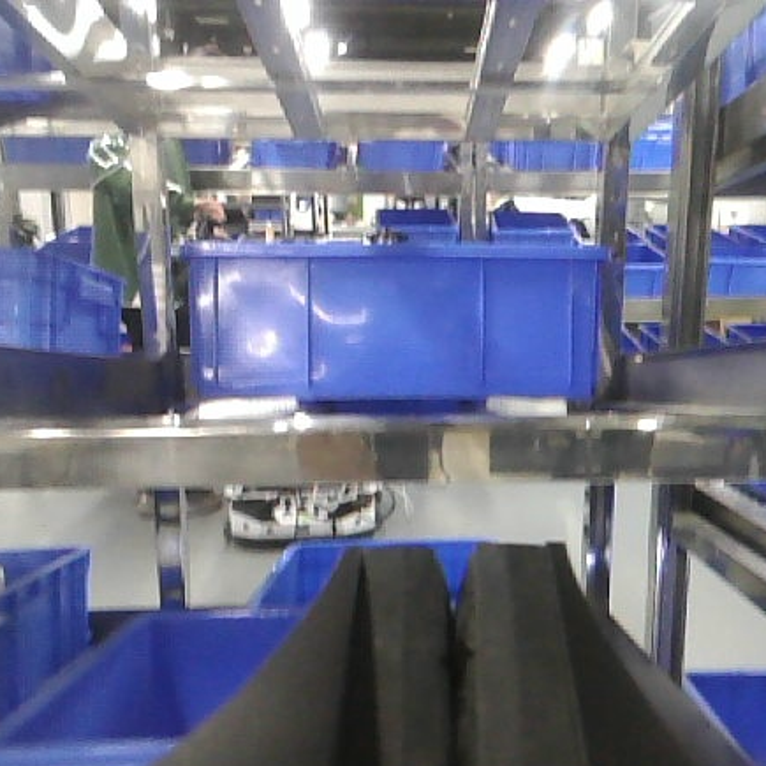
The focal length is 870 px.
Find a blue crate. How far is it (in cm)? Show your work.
Location: (305, 321)
Endpoints: (190, 320), (595, 323)
Size in pixels = sqrt((595 - 190)**2 + (323 - 320)**2) = 405 px
Actual size ~ 42.4 cm
Depth = focal length * actual size / size in pixels = 870 * 42.4 / 405 = 91.1 cm
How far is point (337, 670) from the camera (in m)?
0.084
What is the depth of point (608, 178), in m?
1.124
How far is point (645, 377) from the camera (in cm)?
101.7
